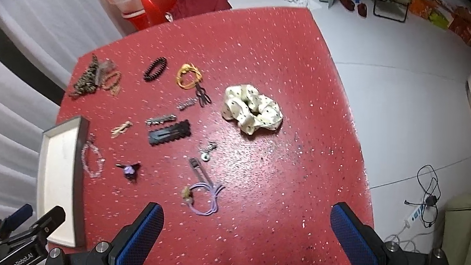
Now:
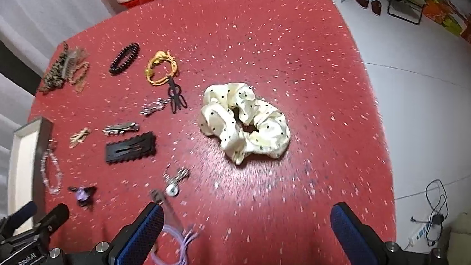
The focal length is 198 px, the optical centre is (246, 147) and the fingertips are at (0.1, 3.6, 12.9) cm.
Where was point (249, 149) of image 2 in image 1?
[257, 124]
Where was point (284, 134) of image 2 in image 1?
[278, 115]
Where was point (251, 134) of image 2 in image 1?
[256, 116]
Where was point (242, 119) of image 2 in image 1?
[251, 107]
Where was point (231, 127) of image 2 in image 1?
[246, 110]
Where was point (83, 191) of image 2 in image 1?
[130, 167]
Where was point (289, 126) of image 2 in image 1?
[282, 112]
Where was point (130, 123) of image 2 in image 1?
[168, 115]
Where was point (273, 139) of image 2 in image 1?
[271, 118]
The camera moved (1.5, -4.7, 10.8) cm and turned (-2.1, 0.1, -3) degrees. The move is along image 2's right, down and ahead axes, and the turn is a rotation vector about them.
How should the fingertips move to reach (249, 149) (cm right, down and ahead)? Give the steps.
In image 1: (257, 124)
Lens distortion: small
With the camera's turn undone = (257, 124) rotated by (2.1, -0.1, 3) degrees = (258, 117)
Shift in y = 117 - 149 = -32 px
Pixels from centre = 117 - 147 = -30 px
Depth = (focal length × move down - pixels from centre × move ahead) / shift = (198 × (-4.7) - (-30) × 10.8) / (-32) = (-930.6 - (-324)) / (-32) = -606.6 / (-32) = 19.0 cm
Right of the camera = (x - centre x) × depth / focal length = (249 - 246) × 19.0 / 198 = 0.3 cm
Down from the camera = (y - centre y) × depth / focal length = (149 - 147) × 19.0 / 198 = 0.2 cm
Offset = (right, down, depth) - fingertips = (0.3, 0.2, 19.0) - (0.1, 3.6, 12.9) = (0.2, -3.4, 6.1) cm
Between the fingers? no
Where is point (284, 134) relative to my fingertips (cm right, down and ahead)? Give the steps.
In image 1: (278, 115)
Lens distortion: small
With the camera's turn undone = (278, 115) rotated by (2.1, -0.1, 3) degrees = (280, 109)
Shift in y = 109 - 134 = -25 px
Pixels from centre = 109 - 147 = -38 px
Depth = (focal length × move down - pixels from centre × move ahead) / shift = (198 × (-4.7) - (-38) × 10.8) / (-25) = (-930.6 - (-410.4)) / (-25) = -520.2 / (-25) = 20.8 cm
Right of the camera = (x - centre x) × depth / focal length = (284 - 246) × 20.8 / 198 = 4.0 cm
Down from the camera = (y - centre y) × depth / focal length = (134 - 147) × 20.8 / 198 = -1.4 cm
Offset = (right, down, depth) - fingertips = (4.0, -1.4, 20.8) - (0.1, 3.6, 12.9) = (3.9, -5.0, 7.9) cm
Between the fingers? no
